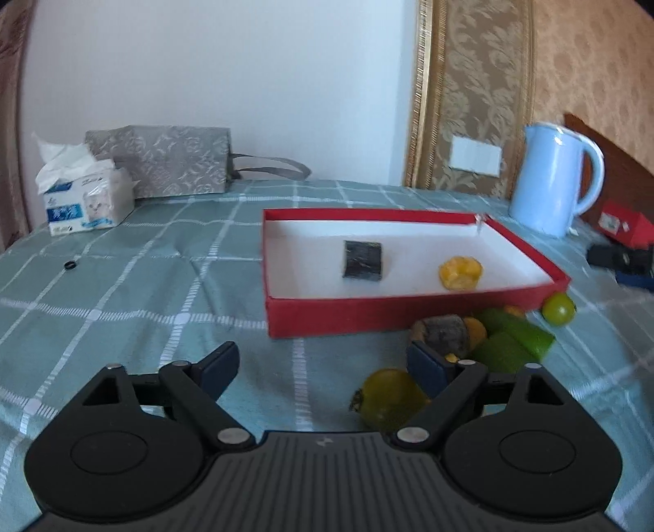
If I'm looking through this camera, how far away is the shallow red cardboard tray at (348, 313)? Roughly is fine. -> 8 inches
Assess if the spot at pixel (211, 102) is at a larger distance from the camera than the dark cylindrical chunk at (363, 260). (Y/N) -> Y
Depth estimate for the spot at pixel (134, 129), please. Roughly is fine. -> 17 inches
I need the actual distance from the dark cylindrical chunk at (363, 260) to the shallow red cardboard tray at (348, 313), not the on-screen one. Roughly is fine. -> 3 inches
